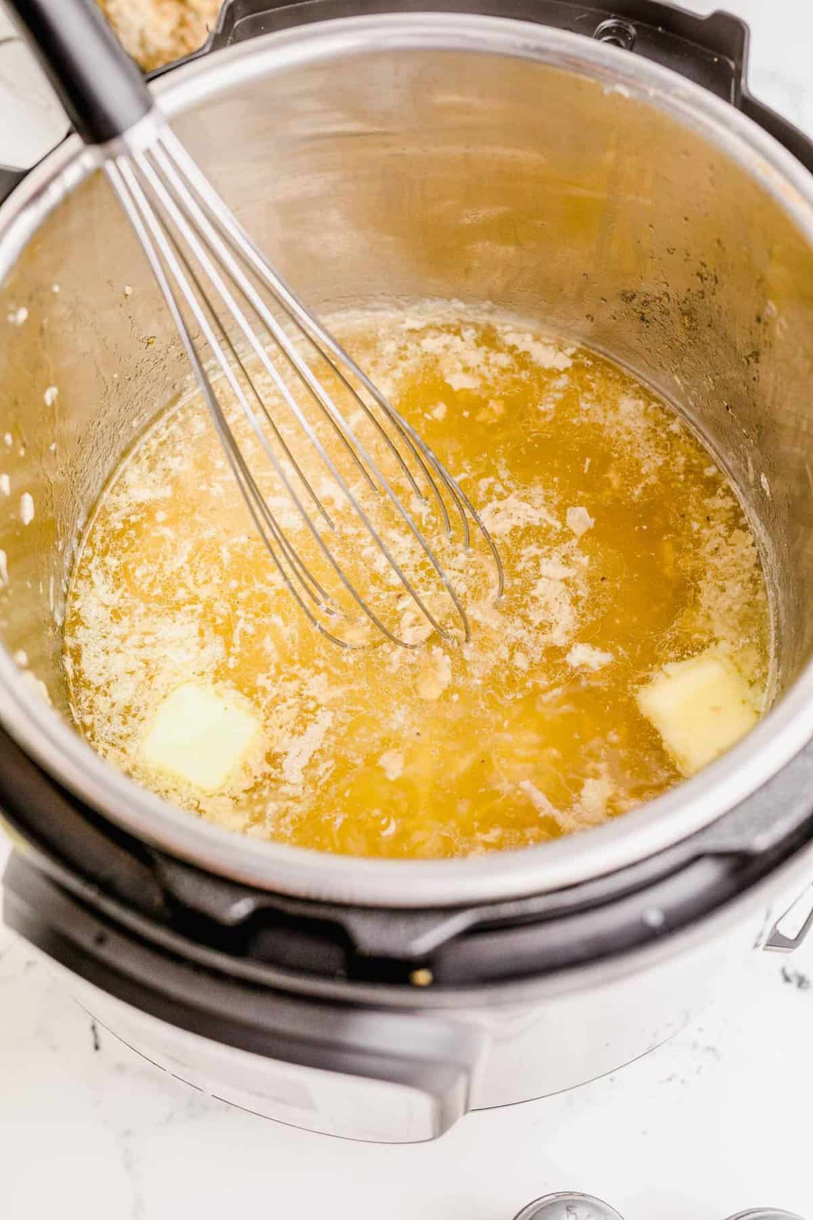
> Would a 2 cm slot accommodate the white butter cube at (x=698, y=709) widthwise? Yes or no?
no
